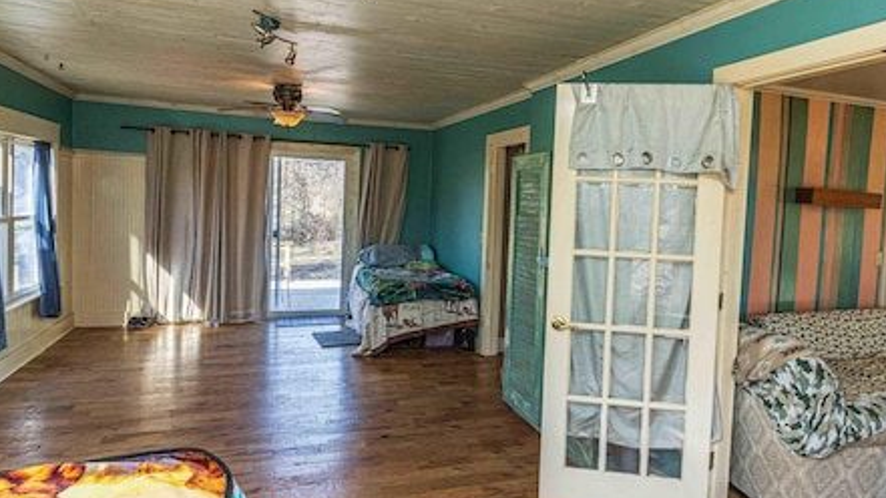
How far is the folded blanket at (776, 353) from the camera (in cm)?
298.4
